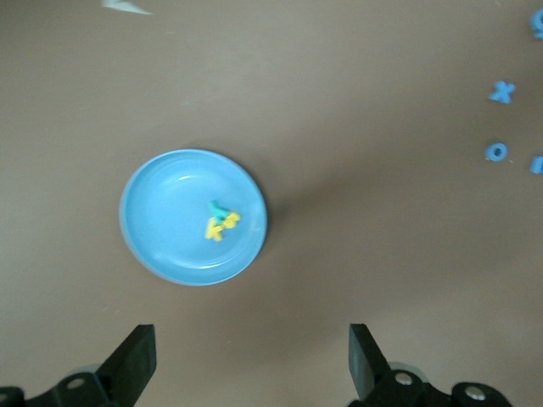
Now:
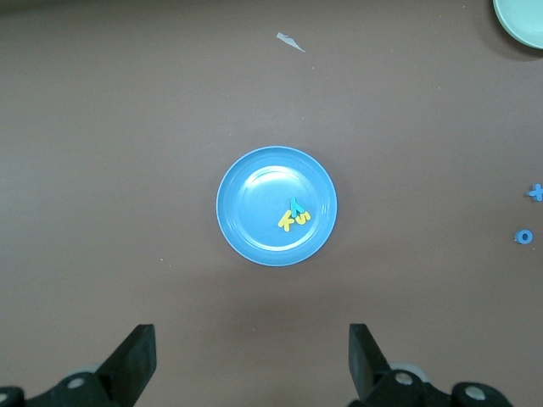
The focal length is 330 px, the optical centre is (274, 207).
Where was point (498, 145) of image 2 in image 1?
[440, 48]
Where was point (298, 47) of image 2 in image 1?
[140, 11]
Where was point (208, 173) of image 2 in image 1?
[106, 207]
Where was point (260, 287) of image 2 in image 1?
[216, 304]
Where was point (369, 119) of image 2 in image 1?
[266, 74]
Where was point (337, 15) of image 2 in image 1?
out of view
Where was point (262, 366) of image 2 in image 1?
[250, 373]
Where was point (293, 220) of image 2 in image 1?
[221, 227]
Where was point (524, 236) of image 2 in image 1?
[497, 151]
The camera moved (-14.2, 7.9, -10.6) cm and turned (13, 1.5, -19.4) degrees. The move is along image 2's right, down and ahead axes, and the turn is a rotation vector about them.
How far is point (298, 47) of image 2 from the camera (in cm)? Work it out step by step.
Same point in image 1: (140, 11)
Lens distortion: small
With the camera's turn undone = (140, 11) rotated by (-13, -1.5, 19.4) degrees = (199, 69)
Parallax in x = 199 - 298 = -99 px
Pixels from centre = 199 - 274 = -75 px
Depth = (focal length * move right - pixels from centre * move ahead) / parallax = (330 * (-14.2) - (-75) * (-10.6)) / (-99) = (-4686 - 795) / (-99) = -5481 / (-99) = 55.4 cm
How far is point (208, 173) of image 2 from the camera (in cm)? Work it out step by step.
Same point in image 1: (106, 207)
Lens distortion: small
With the camera's turn undone = (106, 207) rotated by (-13, -1.5, 19.4) degrees = (91, 223)
Parallax in x = 91 - 208 = -117 px
Pixels from centre = 91 - 274 = -183 px
Depth = (focal length * move right - pixels from centre * move ahead) / parallax = (330 * (-14.2) - (-183) * (-10.6)) / (-117) = (-4686 - 1939.8) / (-117) = -6625.8 / (-117) = 56.6 cm
